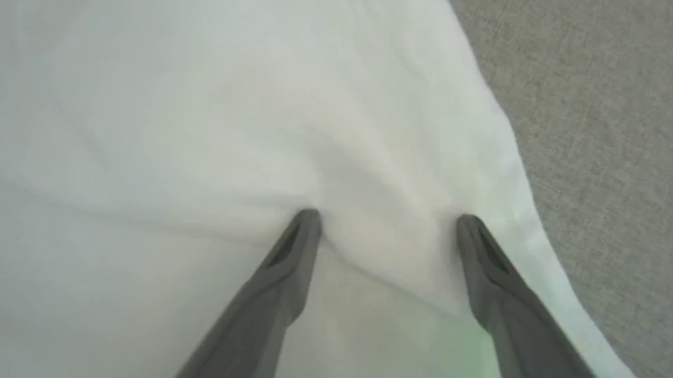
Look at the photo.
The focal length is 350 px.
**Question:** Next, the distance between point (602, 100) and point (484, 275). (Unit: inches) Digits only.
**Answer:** 2.8

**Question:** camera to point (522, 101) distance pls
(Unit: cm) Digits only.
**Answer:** 9.6

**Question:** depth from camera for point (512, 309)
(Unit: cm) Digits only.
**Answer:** 6.9

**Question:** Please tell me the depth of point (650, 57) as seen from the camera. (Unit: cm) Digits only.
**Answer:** 10.2

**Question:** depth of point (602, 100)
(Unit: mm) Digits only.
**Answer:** 98

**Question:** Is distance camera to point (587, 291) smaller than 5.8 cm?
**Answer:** no

